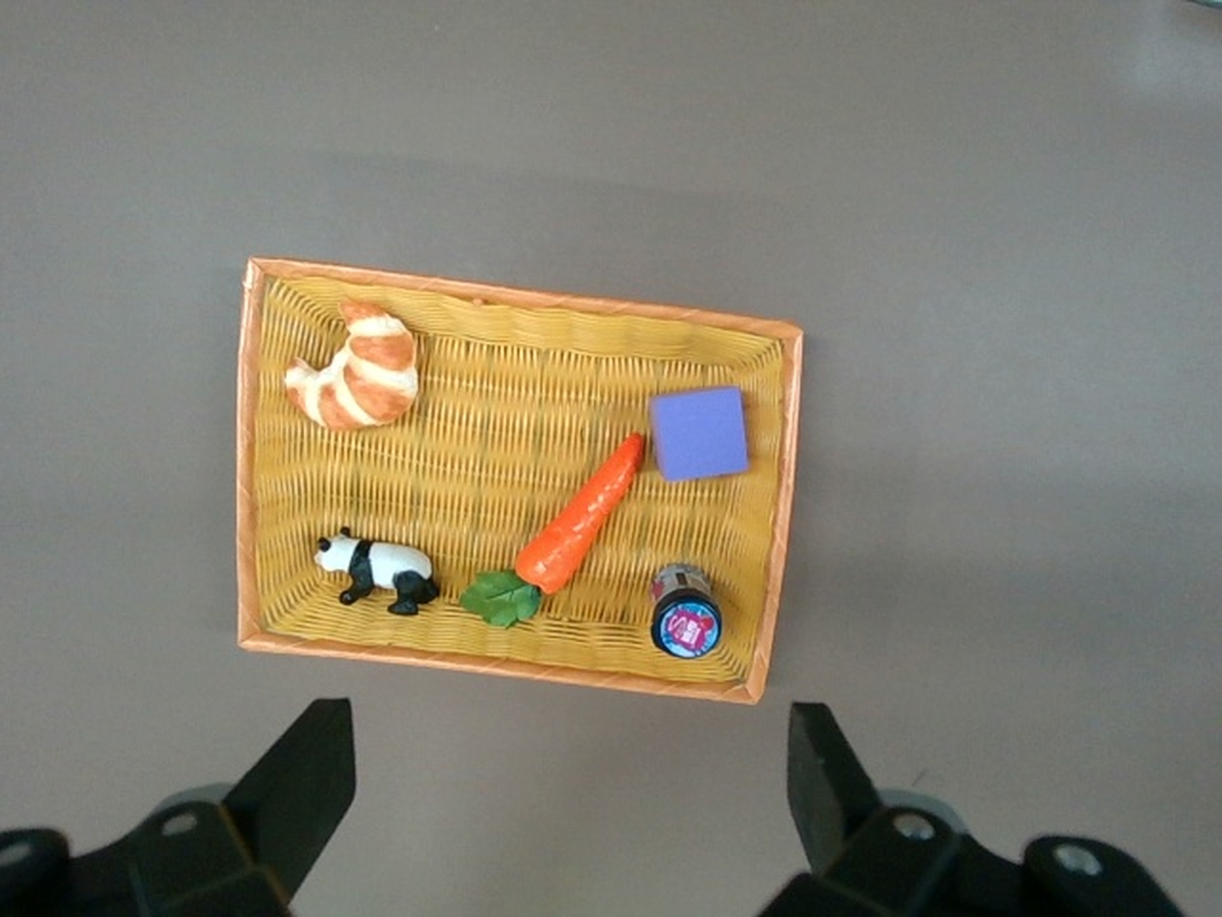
1. Can u tell how long the basket at (537,381) is
Give it in cm.
About 39.5cm.
2. What does the basket at (537,381) measure across? Give it in cm.
About 27.7cm.
3. Find the depth of the croissant at (367,386). Give it in cm.
About 52.9cm.
